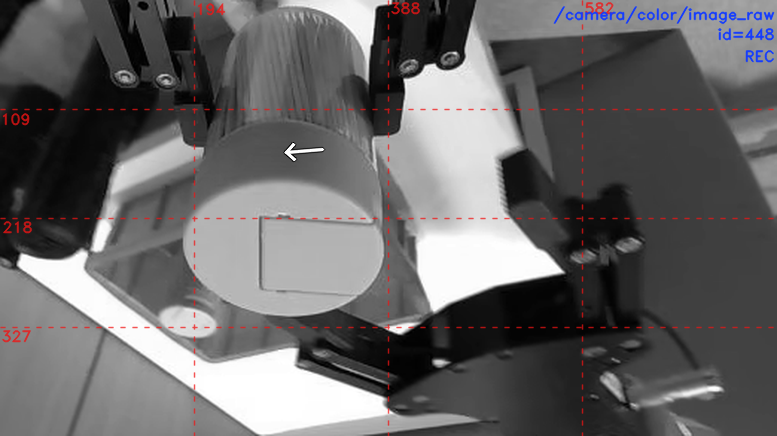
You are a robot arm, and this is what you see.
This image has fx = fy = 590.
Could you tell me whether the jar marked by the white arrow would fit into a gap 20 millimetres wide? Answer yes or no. no
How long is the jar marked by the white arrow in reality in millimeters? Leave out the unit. 79
